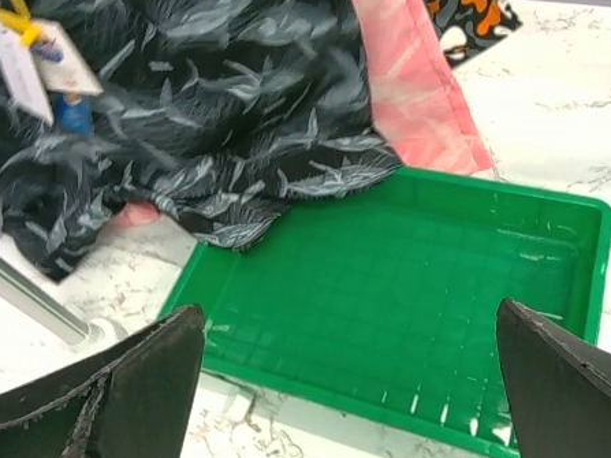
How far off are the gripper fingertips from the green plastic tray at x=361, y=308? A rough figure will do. 38cm
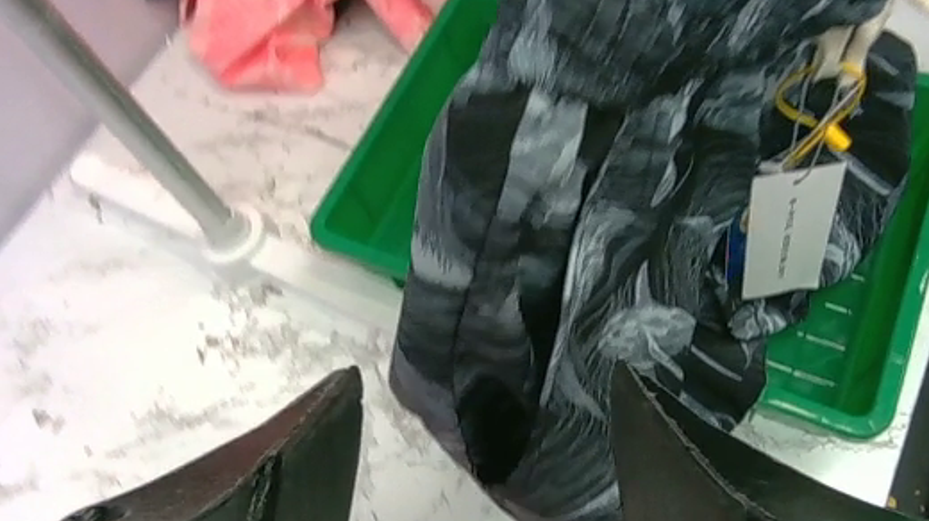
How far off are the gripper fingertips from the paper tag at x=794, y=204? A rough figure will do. 28cm
